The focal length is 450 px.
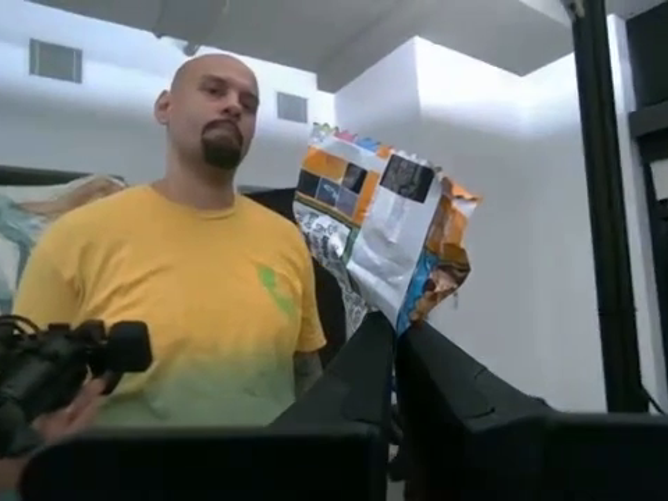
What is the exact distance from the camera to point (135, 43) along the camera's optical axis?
2348 mm

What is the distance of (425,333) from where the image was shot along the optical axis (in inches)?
3.53

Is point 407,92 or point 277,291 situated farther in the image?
point 407,92

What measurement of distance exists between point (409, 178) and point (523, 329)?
11.174 feet

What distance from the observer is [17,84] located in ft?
6.840

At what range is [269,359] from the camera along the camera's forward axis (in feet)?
2.095

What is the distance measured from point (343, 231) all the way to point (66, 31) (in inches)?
105.35

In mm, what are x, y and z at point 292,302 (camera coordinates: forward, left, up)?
(682, 61, -78)

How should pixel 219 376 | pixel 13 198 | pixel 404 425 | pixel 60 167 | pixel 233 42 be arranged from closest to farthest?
pixel 404 425 → pixel 219 376 → pixel 13 198 → pixel 60 167 → pixel 233 42

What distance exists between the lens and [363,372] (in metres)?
0.072

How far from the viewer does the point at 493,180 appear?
2927 mm

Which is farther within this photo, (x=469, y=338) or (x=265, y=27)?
(x=469, y=338)

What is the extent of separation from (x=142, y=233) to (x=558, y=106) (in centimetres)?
316.3

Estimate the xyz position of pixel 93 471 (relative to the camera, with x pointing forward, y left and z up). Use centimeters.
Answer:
(3.6, 1.9, -1.7)

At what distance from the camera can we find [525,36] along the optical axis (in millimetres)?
2456

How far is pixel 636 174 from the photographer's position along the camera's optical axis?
3272mm

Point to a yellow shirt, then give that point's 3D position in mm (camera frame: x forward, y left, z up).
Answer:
(174,291), at (602, 210, -54)

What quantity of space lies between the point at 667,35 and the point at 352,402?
12.748ft
